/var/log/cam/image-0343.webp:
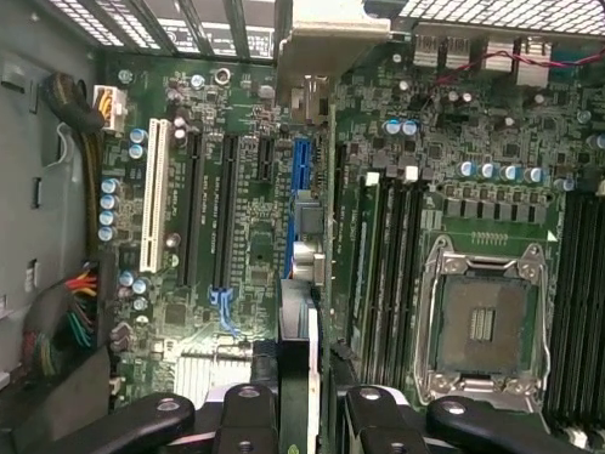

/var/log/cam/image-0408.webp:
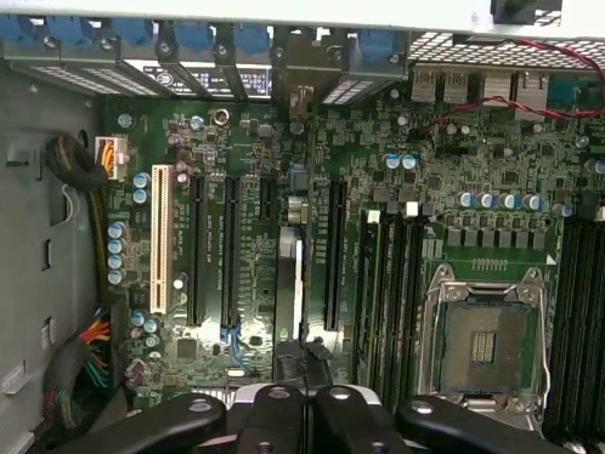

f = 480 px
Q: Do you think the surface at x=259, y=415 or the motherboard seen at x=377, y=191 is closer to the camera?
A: The surface at x=259, y=415.
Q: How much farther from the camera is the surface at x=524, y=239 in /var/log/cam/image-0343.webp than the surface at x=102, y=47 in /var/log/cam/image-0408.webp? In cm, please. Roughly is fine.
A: 13 cm.
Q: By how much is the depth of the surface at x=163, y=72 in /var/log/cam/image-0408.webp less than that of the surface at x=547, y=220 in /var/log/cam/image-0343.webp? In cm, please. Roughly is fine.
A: 10 cm.
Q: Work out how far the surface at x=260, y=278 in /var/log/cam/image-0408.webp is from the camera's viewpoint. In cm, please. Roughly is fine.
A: 29 cm.
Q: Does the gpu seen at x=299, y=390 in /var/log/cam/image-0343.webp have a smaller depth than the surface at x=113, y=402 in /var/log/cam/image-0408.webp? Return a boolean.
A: True
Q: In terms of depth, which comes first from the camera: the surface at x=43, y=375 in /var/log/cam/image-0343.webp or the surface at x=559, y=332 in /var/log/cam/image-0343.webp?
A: The surface at x=43, y=375 in /var/log/cam/image-0343.webp.
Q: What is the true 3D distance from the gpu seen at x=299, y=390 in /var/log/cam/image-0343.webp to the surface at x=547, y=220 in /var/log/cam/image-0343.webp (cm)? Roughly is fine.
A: 22 cm.
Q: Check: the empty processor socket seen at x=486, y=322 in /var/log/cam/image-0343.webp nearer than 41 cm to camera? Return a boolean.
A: True
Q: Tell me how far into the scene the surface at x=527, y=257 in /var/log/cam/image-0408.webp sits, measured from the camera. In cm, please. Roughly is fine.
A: 30 cm.
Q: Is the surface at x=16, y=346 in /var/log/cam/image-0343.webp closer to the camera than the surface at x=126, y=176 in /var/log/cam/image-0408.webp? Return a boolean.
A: True
